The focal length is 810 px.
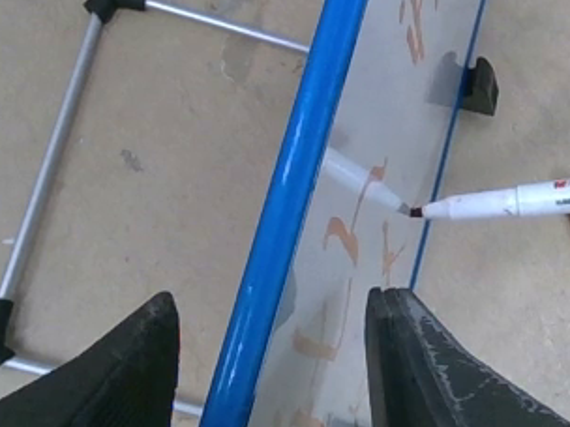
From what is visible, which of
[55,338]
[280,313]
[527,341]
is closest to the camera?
[280,313]

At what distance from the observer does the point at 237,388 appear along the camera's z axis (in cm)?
11.2

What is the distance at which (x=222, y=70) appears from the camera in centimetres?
33.3

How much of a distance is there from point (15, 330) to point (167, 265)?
6.1cm

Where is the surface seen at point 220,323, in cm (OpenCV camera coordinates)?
(-2.5, 4.3, 32.0)

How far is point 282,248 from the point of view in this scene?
0.366ft

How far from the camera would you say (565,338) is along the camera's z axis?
337mm

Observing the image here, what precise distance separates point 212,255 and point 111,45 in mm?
95

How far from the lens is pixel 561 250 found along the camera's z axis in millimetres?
342

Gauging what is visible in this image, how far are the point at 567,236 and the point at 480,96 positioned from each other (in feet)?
0.239

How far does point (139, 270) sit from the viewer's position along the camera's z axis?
0.318 m

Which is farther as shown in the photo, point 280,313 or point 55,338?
point 55,338

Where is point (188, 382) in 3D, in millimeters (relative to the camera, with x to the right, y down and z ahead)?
(-37, 65, 315)

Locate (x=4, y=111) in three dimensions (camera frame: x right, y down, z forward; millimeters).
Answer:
(-109, -40, 319)

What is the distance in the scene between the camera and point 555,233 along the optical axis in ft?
1.122

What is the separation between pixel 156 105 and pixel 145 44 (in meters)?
0.026

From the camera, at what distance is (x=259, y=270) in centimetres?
11.2

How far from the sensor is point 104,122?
32.4cm

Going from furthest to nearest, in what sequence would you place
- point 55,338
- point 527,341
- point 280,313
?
point 527,341 → point 55,338 → point 280,313

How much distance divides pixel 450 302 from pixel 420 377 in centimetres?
23.7

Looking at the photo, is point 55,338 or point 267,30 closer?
point 55,338

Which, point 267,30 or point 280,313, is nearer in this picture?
point 280,313

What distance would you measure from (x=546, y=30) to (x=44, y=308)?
245mm
